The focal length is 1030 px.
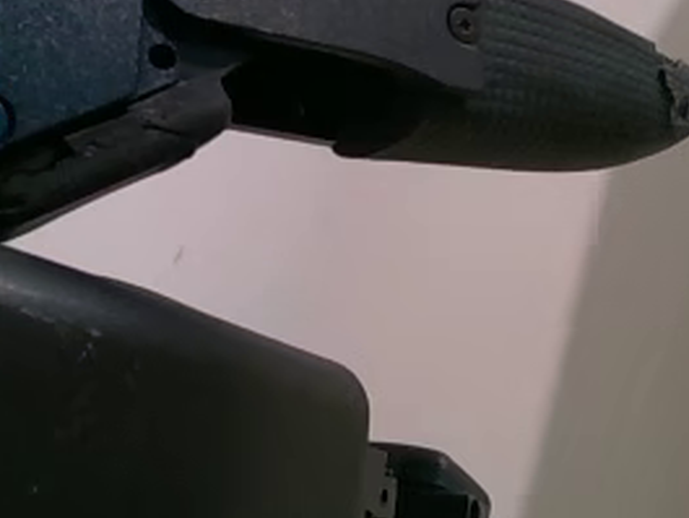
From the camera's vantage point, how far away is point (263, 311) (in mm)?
642

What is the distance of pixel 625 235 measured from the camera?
89.3 centimetres

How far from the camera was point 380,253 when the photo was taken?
835 millimetres

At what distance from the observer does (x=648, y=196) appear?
90.3 centimetres

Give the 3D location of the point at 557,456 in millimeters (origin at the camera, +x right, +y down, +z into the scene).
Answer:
(167, 153, 846)

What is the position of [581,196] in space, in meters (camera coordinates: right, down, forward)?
(0.205, -0.056, 0.902)

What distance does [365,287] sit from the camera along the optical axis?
82.0cm

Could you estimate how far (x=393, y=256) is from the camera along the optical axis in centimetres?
85.8

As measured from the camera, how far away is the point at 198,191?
0.51 metres

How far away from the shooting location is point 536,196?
2.942 feet

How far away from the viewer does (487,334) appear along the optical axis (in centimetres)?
87.6
